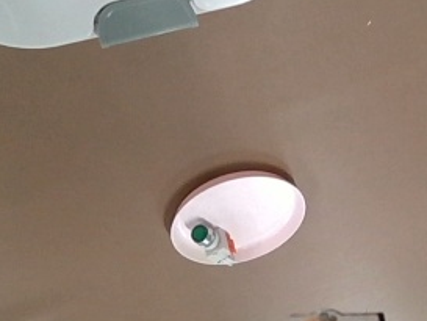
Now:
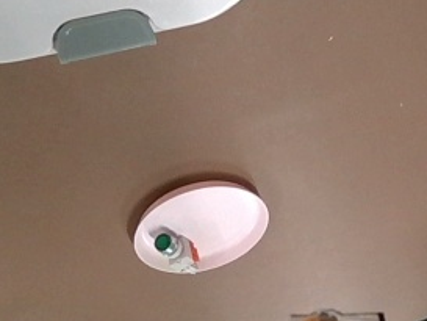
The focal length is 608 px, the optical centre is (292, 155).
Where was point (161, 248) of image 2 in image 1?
[198, 239]
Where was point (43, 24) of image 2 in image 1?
[84, 6]
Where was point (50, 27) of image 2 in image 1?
[92, 10]
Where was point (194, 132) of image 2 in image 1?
[231, 121]
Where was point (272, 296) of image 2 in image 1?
[308, 288]
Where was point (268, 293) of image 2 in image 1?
[304, 285]
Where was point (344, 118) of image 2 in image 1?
[382, 105]
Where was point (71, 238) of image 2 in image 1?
[108, 230]
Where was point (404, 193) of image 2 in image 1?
out of view
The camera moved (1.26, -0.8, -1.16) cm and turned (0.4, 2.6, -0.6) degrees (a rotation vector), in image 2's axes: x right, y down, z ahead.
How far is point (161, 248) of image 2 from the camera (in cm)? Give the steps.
Match in image 1: (198, 239)
Lens distortion: small
Without the rotation = (198, 239) rotated by (-0.4, -2.6, 0.6) degrees = (169, 243)
Disparity in x = 169 − 161 = 8 px, too small to triangulate
Estimated depth ≈ 81.3 cm
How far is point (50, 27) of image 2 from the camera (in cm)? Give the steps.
Match in image 1: (92, 10)
Lens distortion: small
Without the rotation = (92, 10) rotated by (-0.4, -2.6, 0.6) degrees = (63, 10)
Disparity in y = 10 − 27 = -17 px
Pixels from centre = 10 − 155 = -145 px
Depth = (focal length × move down − pixels from centre × move ahead) ÷ disparity = (608 × (-0.8) − (-145) × (-1.16)) ÷ (-17) = (-486.4 − 168.2) ÷ (-17) = -654.6 ÷ (-17) = 38.5 cm
